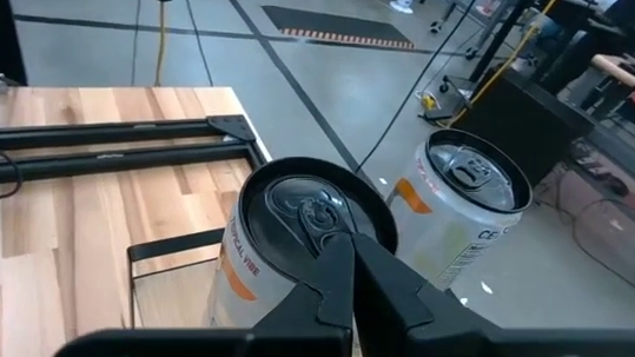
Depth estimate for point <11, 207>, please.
around 0.41 meters
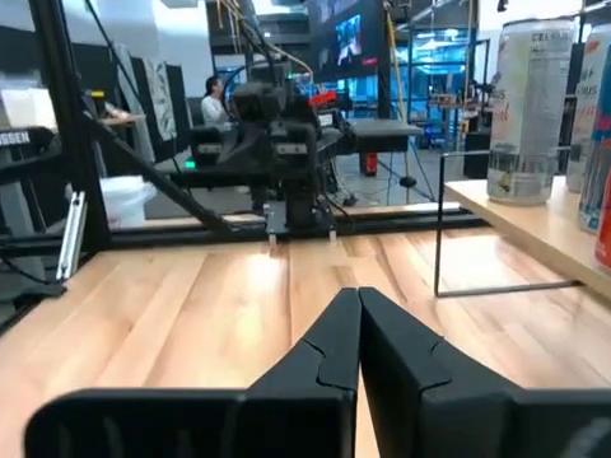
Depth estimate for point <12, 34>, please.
around 3.48 meters
